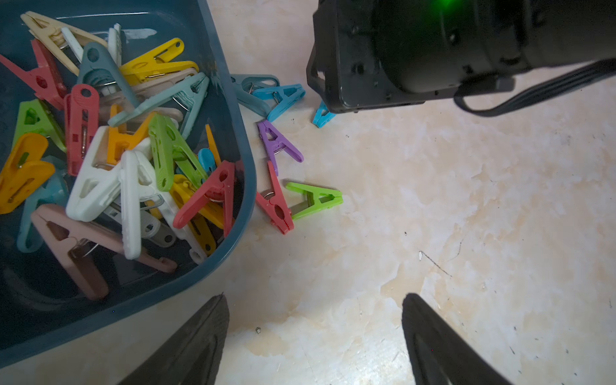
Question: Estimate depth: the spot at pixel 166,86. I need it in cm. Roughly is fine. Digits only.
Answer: 18

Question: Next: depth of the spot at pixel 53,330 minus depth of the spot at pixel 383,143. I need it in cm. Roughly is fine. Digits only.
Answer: -13

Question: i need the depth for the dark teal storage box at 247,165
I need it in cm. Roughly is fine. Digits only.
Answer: 12

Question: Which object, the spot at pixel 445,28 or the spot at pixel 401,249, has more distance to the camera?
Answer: spot at pixel 401,249

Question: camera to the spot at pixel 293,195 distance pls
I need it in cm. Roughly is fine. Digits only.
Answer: 19

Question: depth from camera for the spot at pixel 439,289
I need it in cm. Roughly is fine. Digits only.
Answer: 19

